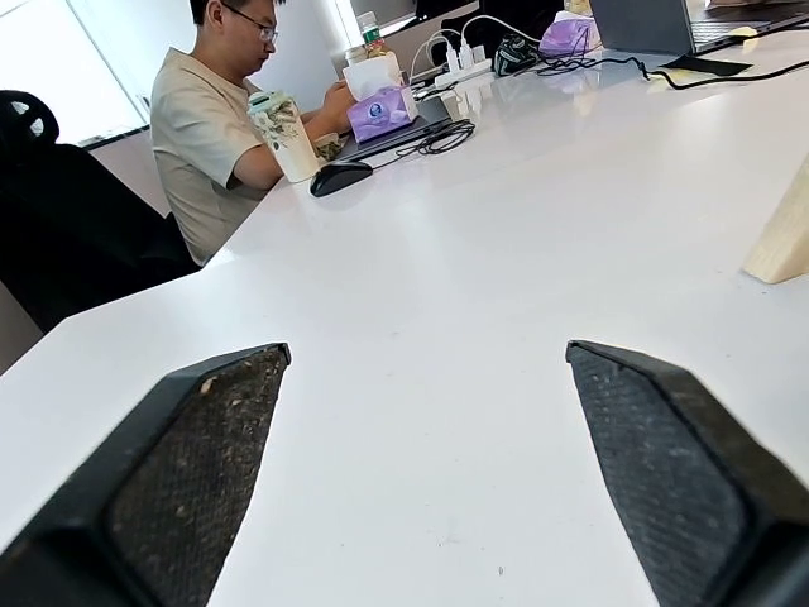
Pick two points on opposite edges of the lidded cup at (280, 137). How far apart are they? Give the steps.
Physical size ≈ 7.4 cm
Opposite edges: (266, 144), (303, 126)
Size in the image = √((303 − 266)² + (144 − 126)²) = 41 px
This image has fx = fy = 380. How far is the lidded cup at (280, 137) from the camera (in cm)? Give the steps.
Depth = focal length × physical size ÷ size in the image = 380 × 7.4 ÷ 41 = 68.6 cm
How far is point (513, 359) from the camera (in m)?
0.21
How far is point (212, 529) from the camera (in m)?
0.07
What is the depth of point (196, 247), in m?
0.95
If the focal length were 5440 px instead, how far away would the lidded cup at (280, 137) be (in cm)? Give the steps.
Depth = focal length × physical size ÷ size in the image = 5440 × 7.4 ÷ 41 = 981.9 cm
